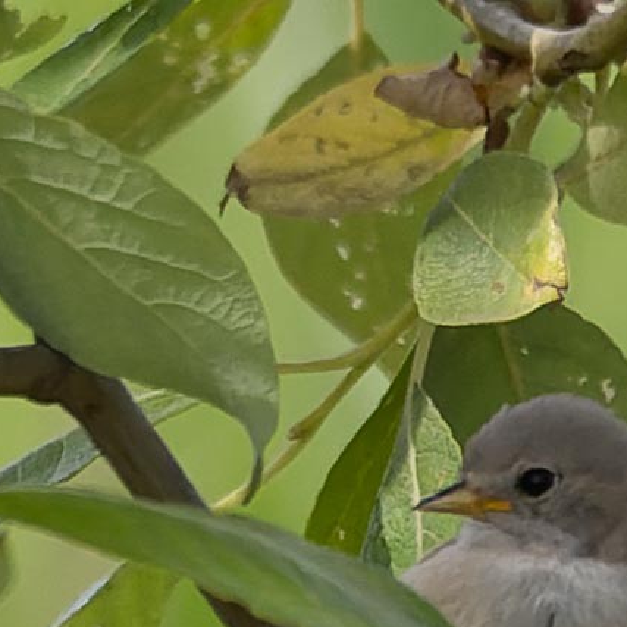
1. Is the yellowing leaf at <342, 153> less than 50 centimetres out from the lens?
Yes.
2. what's the real distance the spot at <253, 356> to the yellowing leaf at <342, 153>
About 9.1 centimetres.
3. I'd like the distance from the camera to the spot at <370, 450>.
About 35.6 centimetres.
4. What's the distance between the spot at <323, 165> and the spot at <370, 450>?
About 3.3 centimetres.
